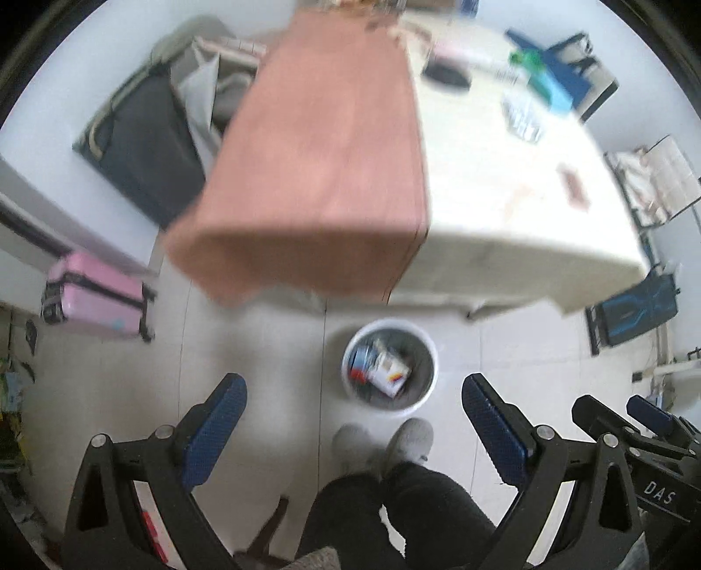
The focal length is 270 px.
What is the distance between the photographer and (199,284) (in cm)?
38.2

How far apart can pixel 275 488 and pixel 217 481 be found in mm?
242

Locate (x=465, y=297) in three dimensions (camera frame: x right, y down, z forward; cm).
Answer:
(20.6, -0.2, 46.6)

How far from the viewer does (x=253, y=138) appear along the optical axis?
29.5 cm

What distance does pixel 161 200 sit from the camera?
0.844m

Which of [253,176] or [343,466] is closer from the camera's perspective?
[253,176]

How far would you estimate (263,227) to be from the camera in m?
0.273

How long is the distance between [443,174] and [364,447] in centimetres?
81.2

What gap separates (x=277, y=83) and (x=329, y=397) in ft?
2.933

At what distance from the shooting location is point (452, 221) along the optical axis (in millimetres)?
261

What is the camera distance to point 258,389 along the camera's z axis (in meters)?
0.881

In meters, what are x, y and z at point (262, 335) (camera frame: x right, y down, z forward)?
(-0.329, 0.136, 0.937)

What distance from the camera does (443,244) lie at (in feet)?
0.977

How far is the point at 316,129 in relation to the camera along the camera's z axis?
29.6 cm

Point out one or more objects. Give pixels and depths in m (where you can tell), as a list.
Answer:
- white round trash bin (389, 366): 0.740 m
- brown cloth (316, 153): 0.283 m
- pink suitcase (99, 298)

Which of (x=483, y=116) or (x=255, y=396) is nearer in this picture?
(x=483, y=116)

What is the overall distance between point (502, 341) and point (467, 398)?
1005mm

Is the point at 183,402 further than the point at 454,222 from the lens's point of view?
Yes
